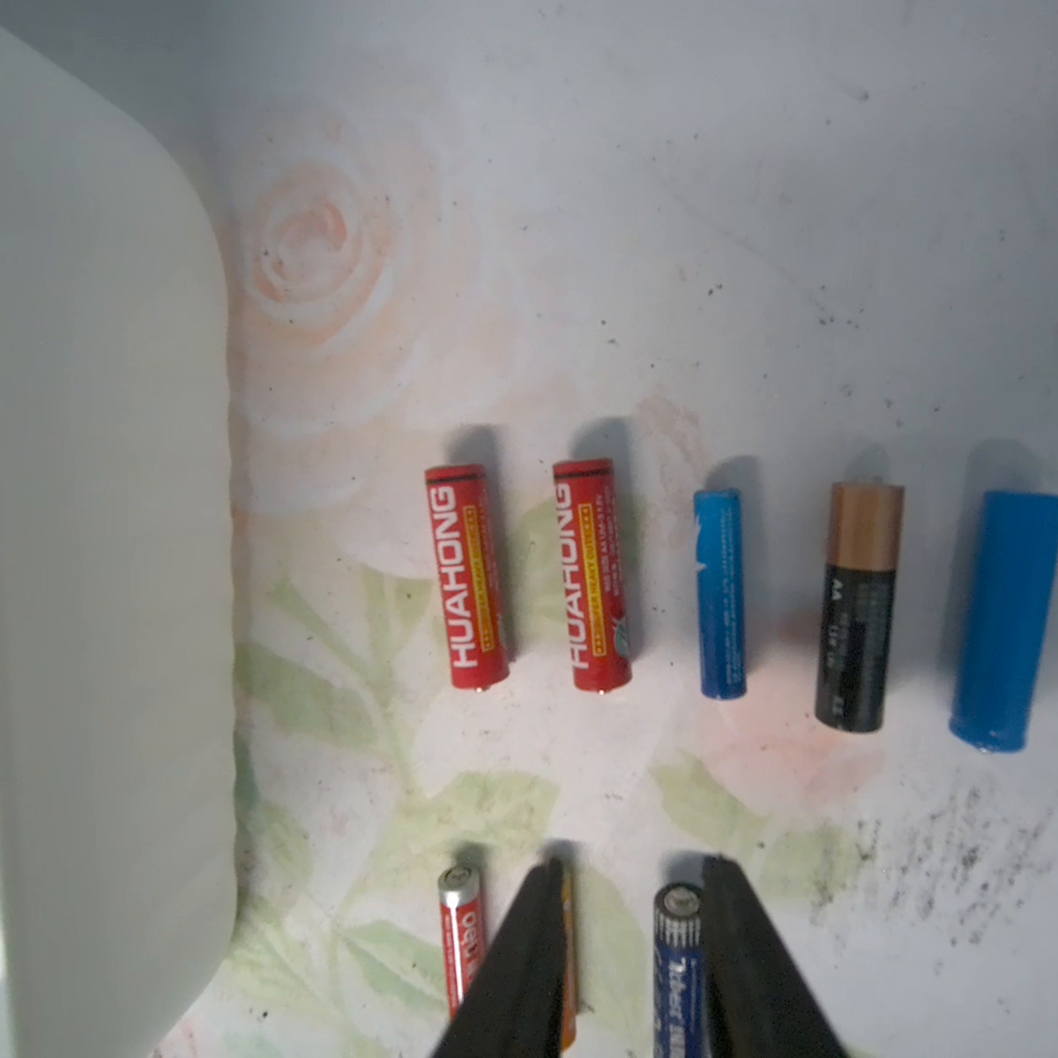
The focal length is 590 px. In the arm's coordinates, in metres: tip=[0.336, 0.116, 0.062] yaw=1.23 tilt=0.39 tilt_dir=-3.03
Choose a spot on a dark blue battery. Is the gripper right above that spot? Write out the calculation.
Dark blue battery: pixel (678, 971)
Where the gripper would land: (652, 743)
Gap right in the picture: about 0.007 m
Gap up in the picture: about -0.047 m
Picture right, in the arm's axes = (cos(yaw), sin(yaw)) = (cos(1.23), sin(1.23)) = (0.334, 0.942)
Picture up, in the arm's axes = (-sin(yaw), cos(yaw)) = (-0.942, 0.334)
Move = gap right * picture right + gap up * picture up = 0.007 * (0.334, 0.942) + (-0.047) * (-0.942, 0.334) = (0.047, -0.009) m
Target = tip + move = (0.336, 0.116) + (0.047, -0.009) = (0.383, 0.107) m
Length of the move = sqrt(0.047^2 + (-0.009)^2) = 0.048 m
Lined up (within 0.02 m)? 0.048 >= 0.02, so no
